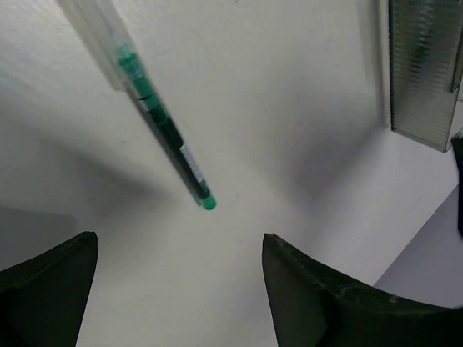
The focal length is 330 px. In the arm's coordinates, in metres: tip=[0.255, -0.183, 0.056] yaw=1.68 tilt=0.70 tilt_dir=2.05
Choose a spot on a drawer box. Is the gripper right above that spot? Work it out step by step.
Drawer box: at (423, 75)
Spot straight below the gripper: (130, 195)
Error right in the picture ≈ 0.221 m
Error up in the picture ≈ 0.035 m
Picture right, in the arm's axes = (cos(yaw), sin(yaw)) = (cos(1.68), sin(1.68)) = (-0.109, 0.994)
Picture up, in the arm's axes = (-sin(yaw), cos(yaw)) = (-0.994, -0.109)
Move = error right × picture right + error up × picture up = 0.221 × (-0.109, 0.994) + 0.035 × (-0.994, -0.109) = (-0.059, 0.216) m
Goal = tip + move = (0.255, -0.183) + (-0.059, 0.216) = (0.196, 0.033) m
Distance to move = √((-0.059)² + 0.216²) = 0.224 m
Lined up (within 0.02 m)? 0.224 ≥ 0.02, so no
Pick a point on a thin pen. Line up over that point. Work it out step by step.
Thin pen: at (163, 125)
Spot straight below the gripper: (130, 195)
Error right in the picture ≈ 0.018 m
Error up in the picture ≈ 0.038 m
Picture right, in the arm's axes = (cos(yaw), sin(yaw)) = (cos(1.68), sin(1.68)) = (-0.109, 0.994)
Picture up, in the arm's axes = (-sin(yaw), cos(yaw)) = (-0.994, -0.109)
Move = error right × picture right + error up × picture up = 0.018 × (-0.109, 0.994) + 0.038 × (-0.994, -0.109) = (-0.040, 0.014) m
Goal = tip + move = (0.255, -0.183) + (-0.040, 0.014) = (0.215, -0.169) m
Distance to move = √((-0.040)² + 0.014²) = 0.042 m
Lined up already (within 0.02 m)? 0.042 ≥ 0.02, so no
